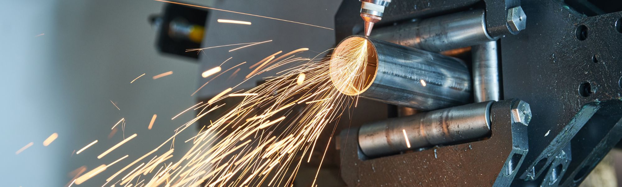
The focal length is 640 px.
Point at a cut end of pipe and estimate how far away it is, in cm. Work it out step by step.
Pixel: (353, 65)
Edge pixels: (347, 94), (360, 35)
Size in the image = sqrt((360 - 347)^2 + (94 - 35)^2) = 60 px
Real size ≈ 5.8 cm
Distance = focal length * real size / size in the image = 640 * 5.8 / 60 = 61.9 cm
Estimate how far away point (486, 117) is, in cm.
60.1
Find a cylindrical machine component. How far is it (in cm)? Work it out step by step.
Pixel: (398, 74)
Edge pixels: (330, 60), (469, 89)
Size in the image = sqrt((469 - 330)^2 + (89 - 60)^2) = 142 px
Real size ≈ 13.6 cm
Distance = focal length * real size / size in the image = 640 * 13.6 / 142 = 61.3 cm
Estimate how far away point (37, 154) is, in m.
0.78
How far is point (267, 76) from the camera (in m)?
0.76
